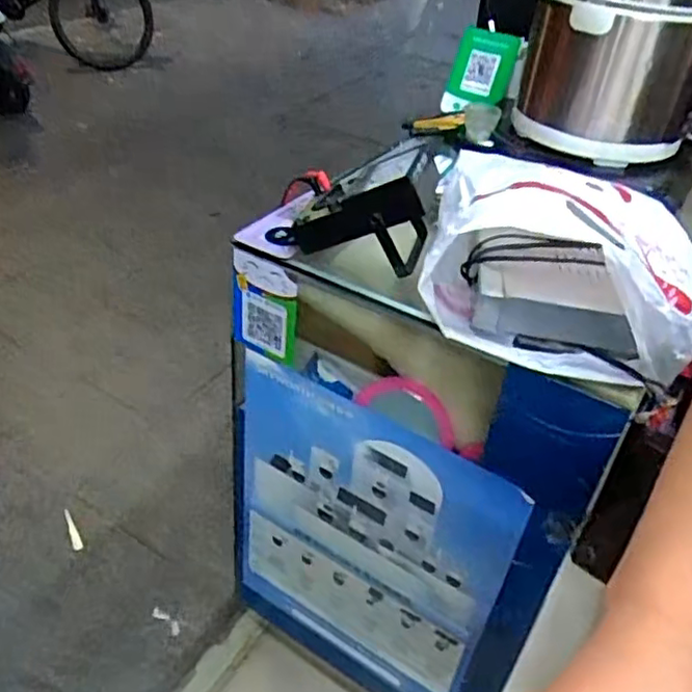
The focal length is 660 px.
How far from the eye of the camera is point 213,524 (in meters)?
1.572

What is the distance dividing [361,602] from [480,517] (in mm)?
333

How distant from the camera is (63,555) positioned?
4.916 feet

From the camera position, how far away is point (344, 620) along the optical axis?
1125mm

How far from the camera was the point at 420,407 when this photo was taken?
88.2cm

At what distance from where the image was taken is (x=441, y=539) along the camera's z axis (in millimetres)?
893

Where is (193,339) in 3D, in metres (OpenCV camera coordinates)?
(-0.487, -0.023, 2.112)

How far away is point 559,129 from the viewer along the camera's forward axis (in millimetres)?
1001

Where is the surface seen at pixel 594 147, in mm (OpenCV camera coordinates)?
(375, -301, 997)

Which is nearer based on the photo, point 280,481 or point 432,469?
point 432,469

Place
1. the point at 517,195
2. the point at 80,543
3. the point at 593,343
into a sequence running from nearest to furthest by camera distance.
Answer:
the point at 517,195 → the point at 593,343 → the point at 80,543

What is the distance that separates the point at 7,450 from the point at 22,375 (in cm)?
35.0

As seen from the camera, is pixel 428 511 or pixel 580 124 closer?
pixel 428 511

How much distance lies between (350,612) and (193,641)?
47.4 centimetres

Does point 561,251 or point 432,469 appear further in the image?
point 432,469

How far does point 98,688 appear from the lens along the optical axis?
1.310m

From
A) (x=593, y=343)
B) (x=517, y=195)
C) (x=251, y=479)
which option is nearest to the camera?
(x=517, y=195)

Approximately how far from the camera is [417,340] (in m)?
0.838

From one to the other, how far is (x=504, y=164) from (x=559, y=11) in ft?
1.113

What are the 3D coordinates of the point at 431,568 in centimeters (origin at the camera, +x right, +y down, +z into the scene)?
(11.7, 30.3, 93.0)

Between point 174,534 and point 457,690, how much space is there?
30.31 inches

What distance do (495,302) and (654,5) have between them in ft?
1.776

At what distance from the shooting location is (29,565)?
4.831 feet
